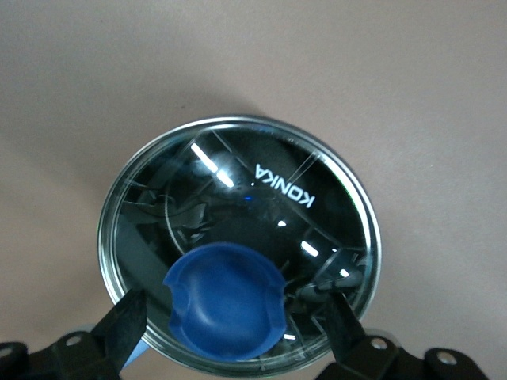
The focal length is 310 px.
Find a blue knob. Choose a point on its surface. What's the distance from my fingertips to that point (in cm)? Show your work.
Where the fingertips would meet: pixel (236, 309), depth ≈ 16.4 cm
Blue knob: pixel (226, 301), depth ≈ 14.8 cm
Ahead = object depth - fingertip depth = 14.8 - 16.4 = -1.6 cm
Right of the fingertips ≈ -0.4 cm
Down from the fingertips ≈ -1.0 cm
Distance = √(ahead² + right² + down²) = √((-1.6)² + (-0.4)² + (-1.0)²) = 1.9 cm
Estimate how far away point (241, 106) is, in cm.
24.5
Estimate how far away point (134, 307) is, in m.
0.14
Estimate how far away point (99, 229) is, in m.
0.18
